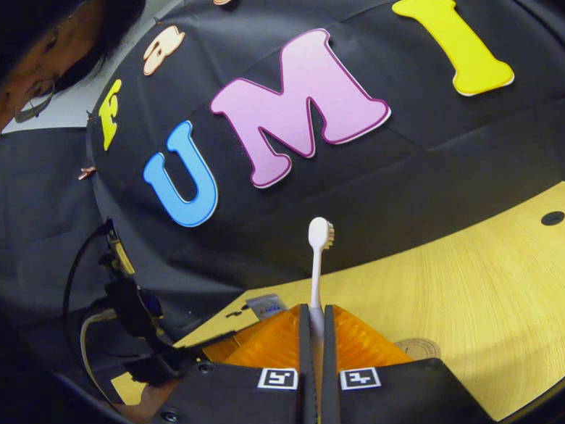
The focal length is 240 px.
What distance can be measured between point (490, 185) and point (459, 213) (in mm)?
102

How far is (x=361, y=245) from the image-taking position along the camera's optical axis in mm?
534

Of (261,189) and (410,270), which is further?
(261,189)

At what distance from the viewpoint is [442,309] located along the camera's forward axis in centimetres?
24.6

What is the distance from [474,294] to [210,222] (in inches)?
26.62

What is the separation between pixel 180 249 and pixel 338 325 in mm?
806

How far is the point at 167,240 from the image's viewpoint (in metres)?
0.810

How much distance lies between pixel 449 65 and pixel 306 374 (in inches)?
21.63

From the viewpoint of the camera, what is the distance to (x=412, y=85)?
1.110ft

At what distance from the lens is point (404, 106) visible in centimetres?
36.3

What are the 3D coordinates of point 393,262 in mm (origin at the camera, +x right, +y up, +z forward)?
(253, -134, 482)

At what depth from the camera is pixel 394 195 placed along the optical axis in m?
0.446

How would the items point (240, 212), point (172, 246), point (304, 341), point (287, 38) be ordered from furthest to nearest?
point (172, 246) → point (240, 212) → point (287, 38) → point (304, 341)

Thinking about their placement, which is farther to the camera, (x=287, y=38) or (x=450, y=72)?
(x=287, y=38)

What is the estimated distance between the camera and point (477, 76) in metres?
0.256

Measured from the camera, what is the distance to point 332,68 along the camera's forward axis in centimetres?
38.9

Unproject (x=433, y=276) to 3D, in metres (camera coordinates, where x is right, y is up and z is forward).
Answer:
(0.264, -0.134, 0.336)

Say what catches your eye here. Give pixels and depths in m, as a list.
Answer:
- round coaster (419, 348): 0.203 m
- white toothbrush (318, 244): 0.174 m
